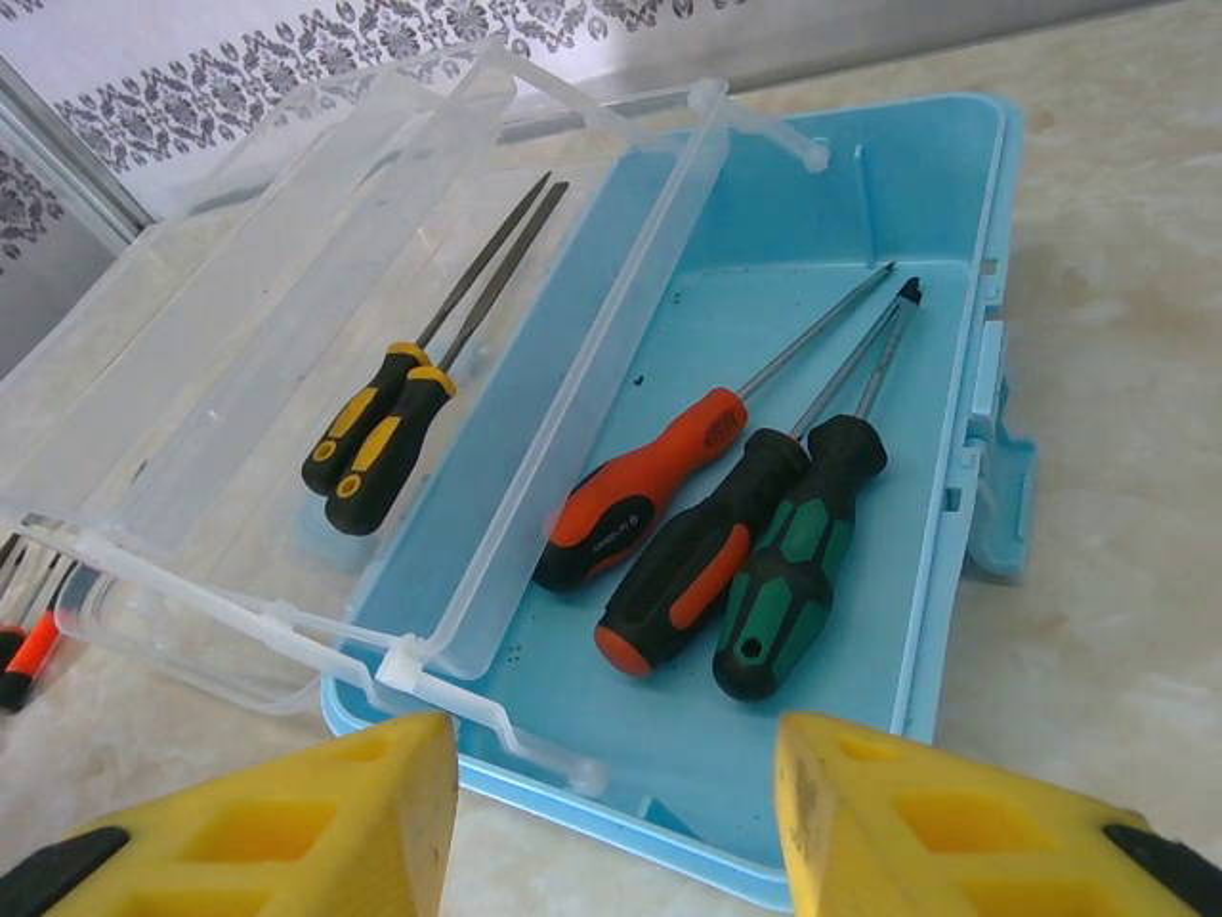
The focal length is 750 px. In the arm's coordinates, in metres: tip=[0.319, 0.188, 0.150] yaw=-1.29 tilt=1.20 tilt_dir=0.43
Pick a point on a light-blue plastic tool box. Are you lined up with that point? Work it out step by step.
Light-blue plastic tool box: pixel (955, 172)
Spot straight below the gripper: (743, 873)
Offset right in the picture: about 0.106 m
Offset up in the picture: about 0.231 m
Picture right, in the arm's axes = (cos(yaw), sin(yaw)) = (cos(-1.29), sin(-1.29)) = (0.277, -0.961)
Picture up, in the arm's axes = (-sin(yaw), cos(yaw)) = (0.961, 0.277)
Move = offset right * picture right + offset up * picture up = 0.106 * (0.277, -0.961) + 0.231 * (0.961, 0.277) = (0.251, -0.038) m
Target = tip + move = (0.319, 0.188) + (0.251, -0.038) = (0.570, 0.150) m
Length of the move = sqrt(0.251^2 + (-0.038)^2) = 0.254 m
Lined up (within 0.02 m)? 0.254 >= 0.02, so no
